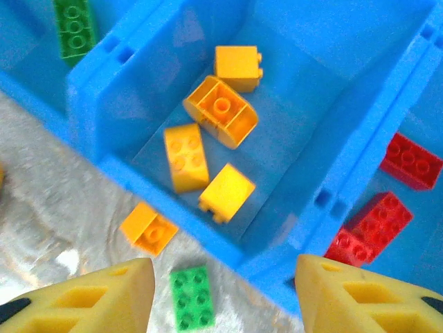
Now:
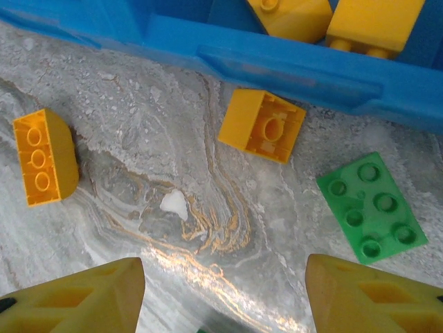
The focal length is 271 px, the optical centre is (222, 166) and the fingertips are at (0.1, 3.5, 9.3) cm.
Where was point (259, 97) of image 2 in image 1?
[153, 215]
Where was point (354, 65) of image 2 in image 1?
[198, 229]
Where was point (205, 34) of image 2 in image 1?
[133, 180]
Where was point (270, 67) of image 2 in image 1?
[160, 212]
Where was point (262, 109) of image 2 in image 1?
[152, 223]
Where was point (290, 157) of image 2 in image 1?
[160, 253]
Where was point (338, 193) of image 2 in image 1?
[178, 285]
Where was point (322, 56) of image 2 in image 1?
[185, 217]
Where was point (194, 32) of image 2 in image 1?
[127, 177]
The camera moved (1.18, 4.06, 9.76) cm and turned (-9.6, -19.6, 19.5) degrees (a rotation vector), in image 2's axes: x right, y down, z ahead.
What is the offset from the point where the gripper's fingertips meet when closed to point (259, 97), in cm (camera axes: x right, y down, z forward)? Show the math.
Same point in image 1: (153, 215)
Lens distortion: small
With the camera's turn undone = (153, 215) rotated by (9.6, 19.6, -19.5) degrees = (258, 173)
Disparity in y = 173 − 97 = 76 px
Pixels from centre = 173 − 166 = 7 px
Depth = (focal length × move down − pixels from centre × move ahead) ÷ disparity = (271 × 4.06 − 7 × 9.76) ÷ 76 = (1100.26 − 68.32) ÷ 76 = 1031.94 ÷ 76 = 13.6 cm
Right of the camera = (x − centre x) × depth ÷ focal length = (259 − 222) × 13.6 ÷ 271 = 1.9 cm
Down from the camera = (y − centre y) × depth ÷ focal length = (97 − 166) × 13.6 ÷ 271 = -3.5 cm
From the fingertips = (right, down, depth) − fingertips = (1.9, -3.5, 13.6) − (0.1, 3.5, 9.3) = (1.8, -7.0, 4.3) cm
Is that point where the fingertips would close? no
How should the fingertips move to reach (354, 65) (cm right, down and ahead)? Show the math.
Same point in image 1: (198, 229)
Lens distortion: small
With the camera's turn undone = (198, 229) rotated by (9.6, 19.6, -19.5) degrees = (305, 173)
Disparity in y = 173 − 65 = 108 px
Pixels from centre = 173 − 166 = 7 px
Depth = (focal length × move down − pixels from centre × move ahead) ÷ disparity = (271 × 4.06 − 7 × 9.76) ÷ 108 = (1100.26 − 68.32) ÷ 108 = 1031.94 ÷ 108 = 9.6 cm
Right of the camera = (x − centre x) × depth ÷ focal length = (354 − 222) × 9.6 ÷ 271 = 4.7 cm
Down from the camera = (y − centre y) × depth ÷ focal length = (65 − 166) × 9.6 ÷ 271 = -3.6 cm
From the fingertips = (right, down, depth) − fingertips = (4.7, -3.6, 9.6) − (0.1, 3.5, 9.3) = (4.6, -7.1, 0.3) cm
Is that point where the fingertips would close? no
